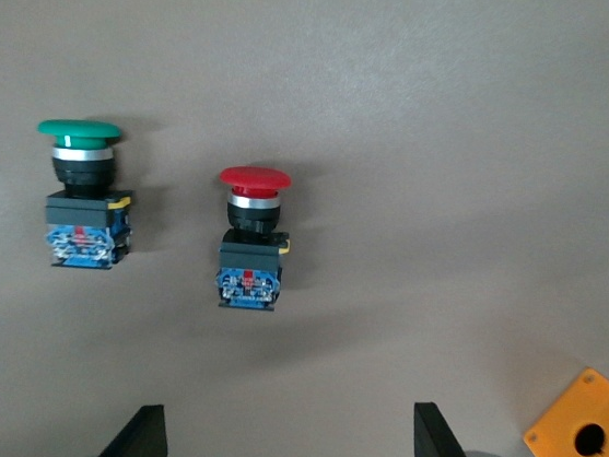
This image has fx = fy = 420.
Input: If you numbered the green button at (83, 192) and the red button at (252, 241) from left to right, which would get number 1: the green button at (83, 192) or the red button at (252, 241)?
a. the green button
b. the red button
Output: a. the green button
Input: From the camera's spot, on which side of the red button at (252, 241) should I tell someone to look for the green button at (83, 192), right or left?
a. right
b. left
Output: b. left
